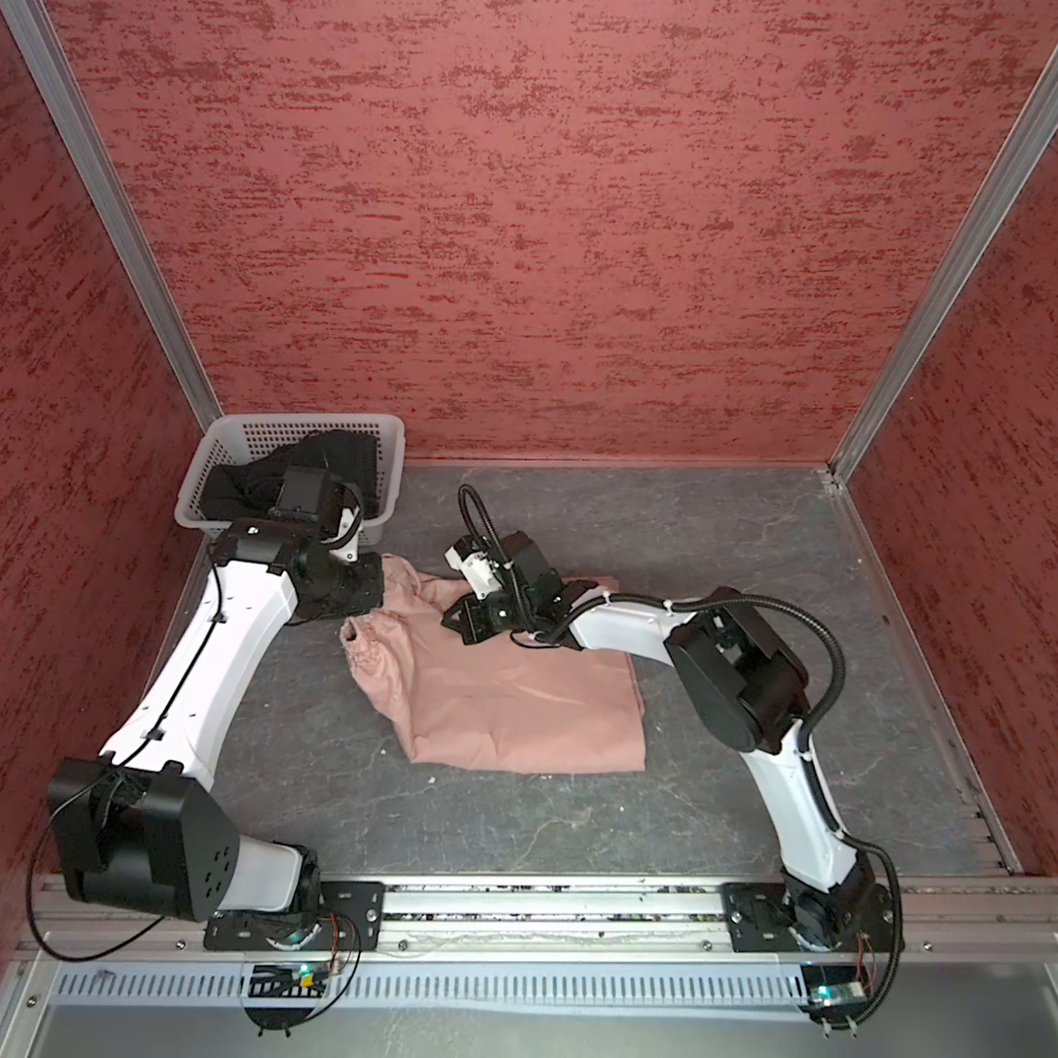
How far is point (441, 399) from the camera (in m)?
1.152
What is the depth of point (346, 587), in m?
0.695
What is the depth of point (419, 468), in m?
1.239
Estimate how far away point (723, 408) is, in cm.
116.7
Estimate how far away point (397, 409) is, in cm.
116.8
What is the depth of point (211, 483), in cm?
108.5
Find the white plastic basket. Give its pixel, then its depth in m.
(231, 440), 1.165 m
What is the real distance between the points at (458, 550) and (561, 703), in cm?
26.2
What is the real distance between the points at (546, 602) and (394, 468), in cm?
41.8
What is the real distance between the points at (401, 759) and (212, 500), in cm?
53.7
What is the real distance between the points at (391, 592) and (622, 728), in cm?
36.5
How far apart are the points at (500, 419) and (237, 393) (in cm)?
47.6
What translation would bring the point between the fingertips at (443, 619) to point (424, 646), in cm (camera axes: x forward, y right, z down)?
-2.2, -2.5, 3.7
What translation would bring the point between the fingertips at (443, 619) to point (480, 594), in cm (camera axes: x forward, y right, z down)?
-7.9, 6.0, -4.6
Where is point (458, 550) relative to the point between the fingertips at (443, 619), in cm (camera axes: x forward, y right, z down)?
-5.2, 2.8, -10.6
